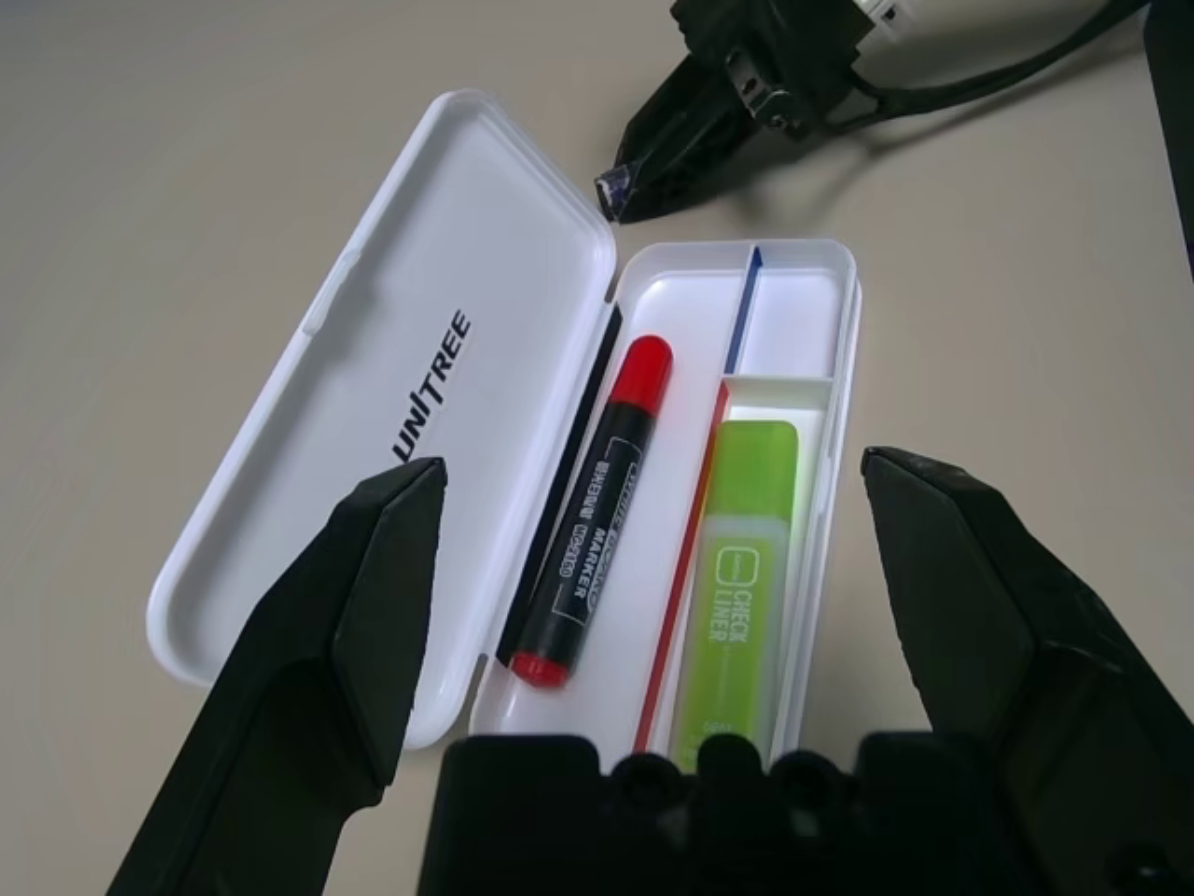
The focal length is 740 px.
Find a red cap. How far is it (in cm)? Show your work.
Pixel: (642, 374)
Edge pixels: (622, 365), (666, 380)
Size in the image = sqrt((666 - 622)^2 + (380 - 365)^2) = 46 px
Real size: about 1.6 cm
Depth = focal length * real size / size in the image = 740 * 1.6 / 46 = 25.7 cm
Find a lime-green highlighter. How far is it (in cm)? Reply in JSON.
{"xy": [741, 585], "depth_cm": 20.4}
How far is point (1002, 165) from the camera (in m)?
0.277
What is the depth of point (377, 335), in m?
0.213
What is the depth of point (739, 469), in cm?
22.7
